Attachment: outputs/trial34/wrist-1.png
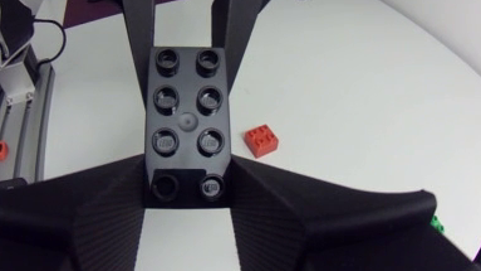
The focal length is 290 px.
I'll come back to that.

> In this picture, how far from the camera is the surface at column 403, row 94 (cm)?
45 cm
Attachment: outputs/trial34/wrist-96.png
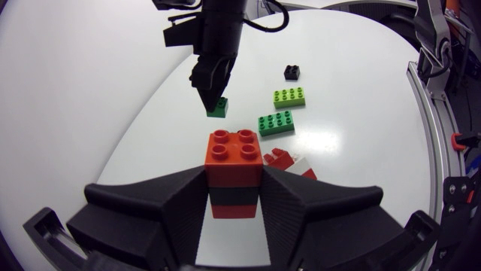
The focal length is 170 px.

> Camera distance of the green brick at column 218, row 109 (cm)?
27 cm
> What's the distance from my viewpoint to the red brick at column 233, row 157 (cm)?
10 cm
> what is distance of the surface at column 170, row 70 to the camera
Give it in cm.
75 cm
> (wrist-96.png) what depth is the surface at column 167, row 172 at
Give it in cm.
35 cm
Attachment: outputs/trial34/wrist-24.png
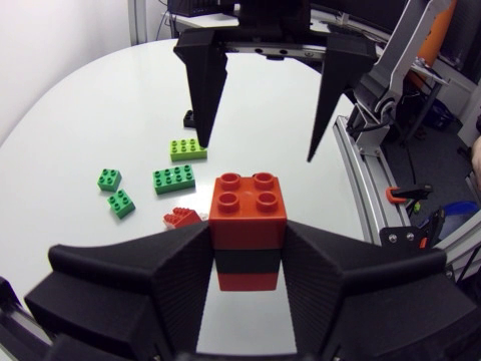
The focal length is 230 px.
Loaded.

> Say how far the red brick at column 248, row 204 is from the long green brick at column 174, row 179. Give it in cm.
26 cm
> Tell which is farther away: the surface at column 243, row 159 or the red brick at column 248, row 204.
the surface at column 243, row 159
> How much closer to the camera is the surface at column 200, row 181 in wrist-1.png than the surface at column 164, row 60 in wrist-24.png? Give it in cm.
53 cm
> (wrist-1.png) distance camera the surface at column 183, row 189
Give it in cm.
10 cm
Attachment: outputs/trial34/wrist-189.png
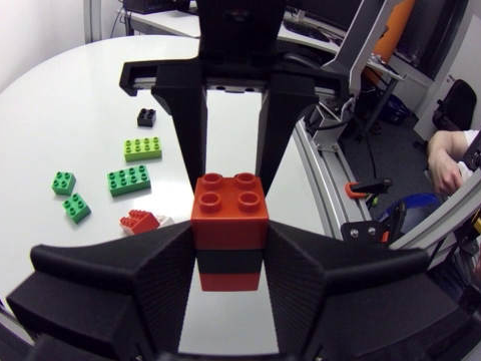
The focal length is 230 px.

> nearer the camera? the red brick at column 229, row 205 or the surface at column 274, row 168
the red brick at column 229, row 205
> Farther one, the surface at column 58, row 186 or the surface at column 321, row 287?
the surface at column 58, row 186
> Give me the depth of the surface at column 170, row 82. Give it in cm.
12 cm
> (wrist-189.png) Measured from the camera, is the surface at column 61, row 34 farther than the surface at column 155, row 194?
yes
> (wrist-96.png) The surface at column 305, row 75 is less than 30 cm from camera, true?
no
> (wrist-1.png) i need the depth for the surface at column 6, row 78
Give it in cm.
33 cm
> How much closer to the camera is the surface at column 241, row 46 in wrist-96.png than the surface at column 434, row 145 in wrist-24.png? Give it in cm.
108 cm
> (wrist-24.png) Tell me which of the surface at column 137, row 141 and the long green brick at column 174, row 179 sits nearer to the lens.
the long green brick at column 174, row 179
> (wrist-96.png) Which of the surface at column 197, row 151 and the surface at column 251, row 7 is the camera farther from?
the surface at column 251, row 7
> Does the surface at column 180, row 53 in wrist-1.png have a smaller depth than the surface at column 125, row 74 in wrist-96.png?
yes
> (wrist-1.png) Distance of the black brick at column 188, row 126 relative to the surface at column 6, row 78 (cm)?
41 cm
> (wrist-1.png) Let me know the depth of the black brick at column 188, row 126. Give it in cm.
11 cm
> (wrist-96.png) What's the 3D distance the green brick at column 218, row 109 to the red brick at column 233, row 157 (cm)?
18 cm
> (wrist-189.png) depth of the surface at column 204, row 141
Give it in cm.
14 cm
